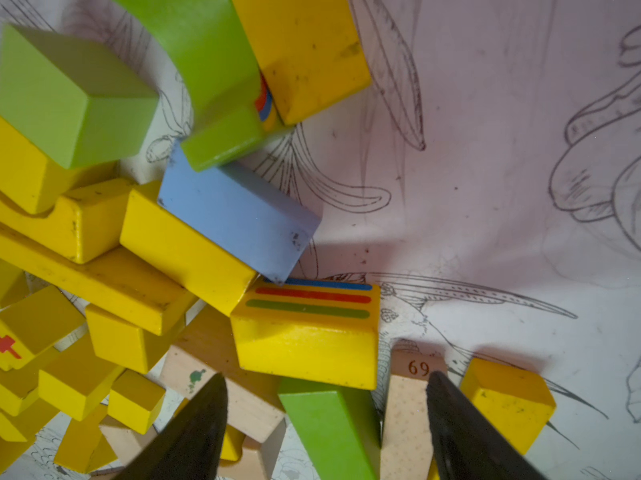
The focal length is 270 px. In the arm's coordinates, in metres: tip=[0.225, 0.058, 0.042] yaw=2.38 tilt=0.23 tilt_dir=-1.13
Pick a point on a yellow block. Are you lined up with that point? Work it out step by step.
Yellow block: at (508, 392)
Going straight down, the gripper lands at: (332, 368)
Error right in the image ≈ 0.070 m
Error up in the image ≈ -0.015 m
Image right, in the arm's axes = (cos(yaw), sin(yaw)) = (cos(2.38), sin(2.38)) = (-0.724, 0.690)
Image up, in the arm's axes = (-sin(yaw), cos(yaw)) = (-0.690, -0.724)
Move = error right × image right + error up × image up = 0.070 × (-0.724, 0.690) + (-0.015) × (-0.690, -0.724) = (-0.040, 0.059) m
New position = tip + move = (0.225, 0.058) + (-0.040, 0.059) = (0.185, 0.117) m
Length of the move = √((-0.040)² + 0.059²) = 0.071 m
Lined up (within 0.02 m)? 0.071 ≥ 0.02, so no
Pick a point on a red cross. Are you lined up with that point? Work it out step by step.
Red cross: at (6, 342)
Going straight down, the gripper lands at: (332, 368)
Error right in the image ≈ -0.182 m
Error up in the image ≈ -0.024 m, ignoring height (the point only appears above the landing spot because of the viewpoint)
Image right, in the arm's axes = (cos(yaw), sin(yaw)) = (cos(2.38), sin(2.38)) = (-0.724, 0.690)
Image up, in the arm's axes = (-sin(yaw), cos(yaw)) = (-0.690, -0.724)
Move = error right × image right + error up × image up = -0.182 × (-0.724, 0.690) + (-0.024) × (-0.690, -0.724) = (0.148, -0.108) m
New position = tip + move = (0.225, 0.058) + (0.148, -0.108) = (0.373, -0.050) m
Length of the move = √(0.148² + (-0.108)²) = 0.183 m
Lined up (within 0.02 m)? 0.183 ≥ 0.02, so no
